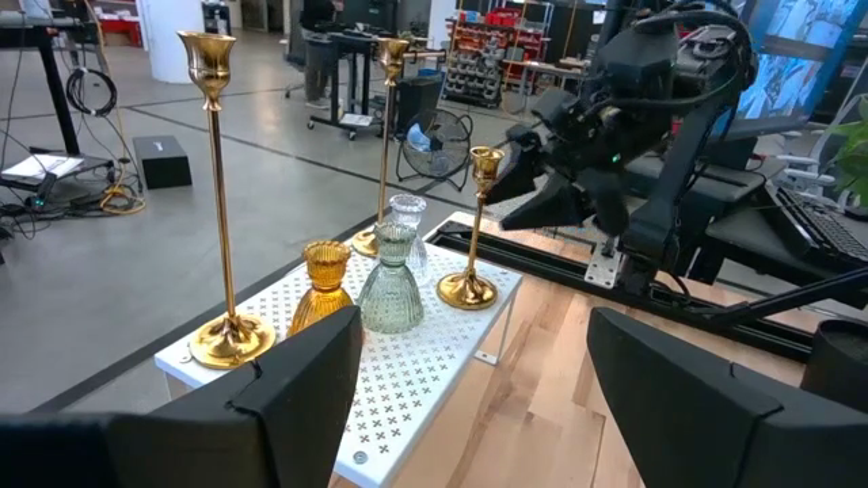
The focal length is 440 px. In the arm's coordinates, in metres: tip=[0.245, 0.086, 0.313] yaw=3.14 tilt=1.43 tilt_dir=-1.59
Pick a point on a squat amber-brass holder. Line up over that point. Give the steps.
Squat amber-brass holder: pixel (324, 273)
Spot straight below the gripper: below the picture
Offset right in the picture ≈ -0.085 m
Offset up in the picture ≈ 0.196 m
Picture right, in the arm's axes = (cos(yaw), sin(yaw)) = (cos(3.14), sin(3.14)) = (-1.000, 0.002)
Picture up, in the arm's axes = (-sin(yaw), cos(yaw)) = (-0.002, -1.000)
Move = offset right × picture right + offset up × picture up = -0.085 × (-1.000, 0.002) + 0.196 × (-0.002, -1.000) = (0.085, -0.196) m
Target = tip + move = (0.245, 0.086) + (0.085, -0.196) = (0.330, -0.110) m
Distance to move = √(0.085² + (-0.196)²) = 0.214 m
Already lined up (within 0.02 m)? 0.214 ≥ 0.02, so no
